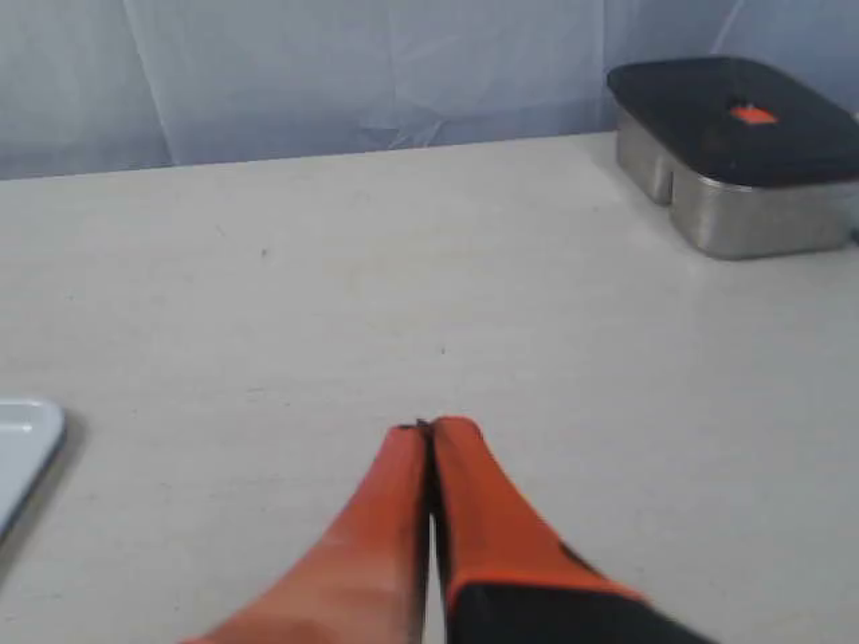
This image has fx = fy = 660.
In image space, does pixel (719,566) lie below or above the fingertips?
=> Pixel (719,566) appears below the fingertips in the image.
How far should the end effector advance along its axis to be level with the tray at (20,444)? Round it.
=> Roughly 8 inches ahead of the tips.
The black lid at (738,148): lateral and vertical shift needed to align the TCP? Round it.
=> Just 9 inches right and 0 inches up.
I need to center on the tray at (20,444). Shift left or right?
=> Easy: left.
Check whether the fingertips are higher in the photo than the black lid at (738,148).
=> No.
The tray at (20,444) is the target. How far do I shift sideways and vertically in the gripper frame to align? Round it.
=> Go 9 inches left and 5 inches down.
